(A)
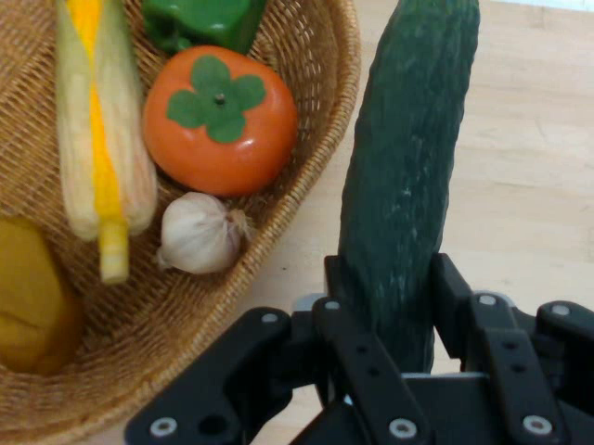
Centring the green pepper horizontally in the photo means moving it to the right.
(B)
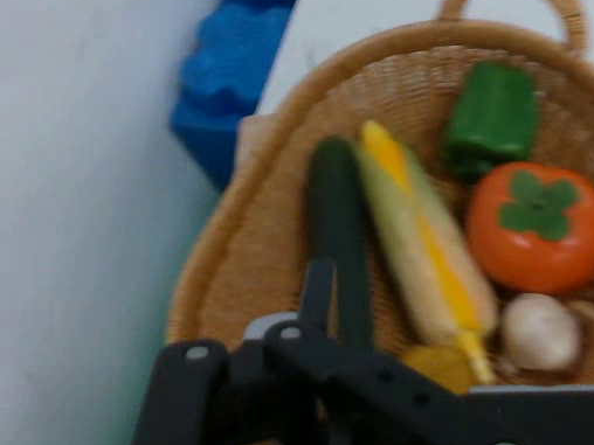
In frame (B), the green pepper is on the right.
